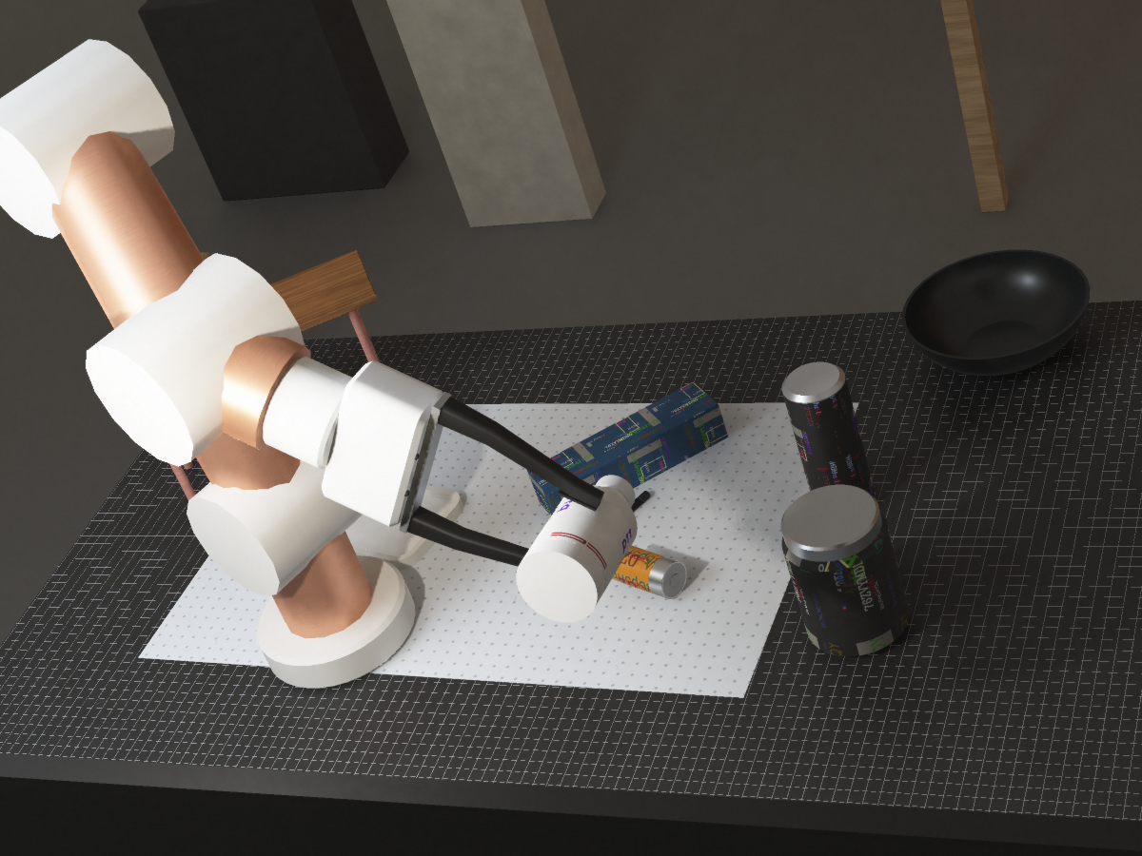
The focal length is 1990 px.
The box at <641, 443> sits 1.79 m from the camera.
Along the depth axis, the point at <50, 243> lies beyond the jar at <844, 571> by 2.93 m.
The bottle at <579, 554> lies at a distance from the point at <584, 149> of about 2.55 m.
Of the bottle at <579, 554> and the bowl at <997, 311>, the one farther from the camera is the bowl.
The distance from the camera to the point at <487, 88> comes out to 3.70 m.
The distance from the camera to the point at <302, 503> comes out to 1.63 m.
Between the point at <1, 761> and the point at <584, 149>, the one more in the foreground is the point at <1, 761>.
